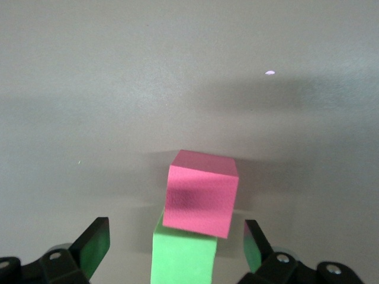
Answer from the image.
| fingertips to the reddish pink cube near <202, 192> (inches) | 1.8 |
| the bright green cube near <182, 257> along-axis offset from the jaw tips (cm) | 4.8 |
